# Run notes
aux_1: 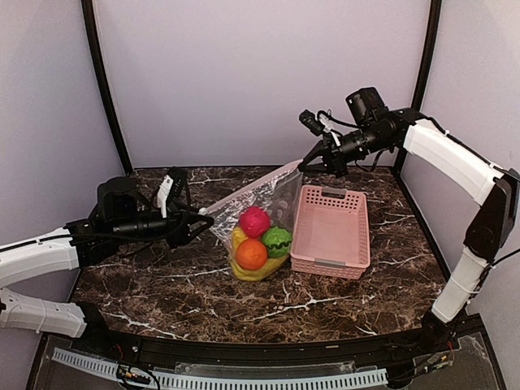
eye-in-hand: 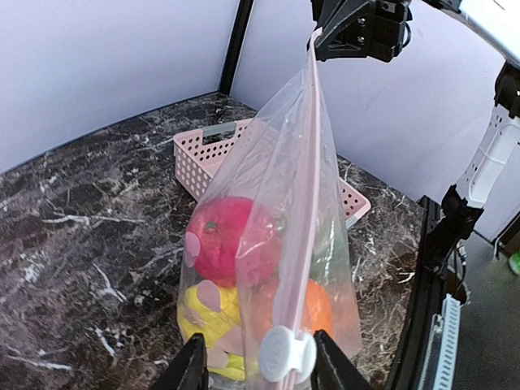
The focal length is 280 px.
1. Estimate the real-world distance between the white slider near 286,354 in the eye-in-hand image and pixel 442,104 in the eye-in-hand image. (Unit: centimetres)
74.9cm
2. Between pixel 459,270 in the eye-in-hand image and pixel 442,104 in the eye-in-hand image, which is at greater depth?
Pixel 442,104 in the eye-in-hand image
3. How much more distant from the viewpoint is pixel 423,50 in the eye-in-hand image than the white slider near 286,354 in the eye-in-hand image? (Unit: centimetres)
47.0cm
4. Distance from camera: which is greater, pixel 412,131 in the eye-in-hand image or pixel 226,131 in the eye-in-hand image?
Pixel 412,131 in the eye-in-hand image
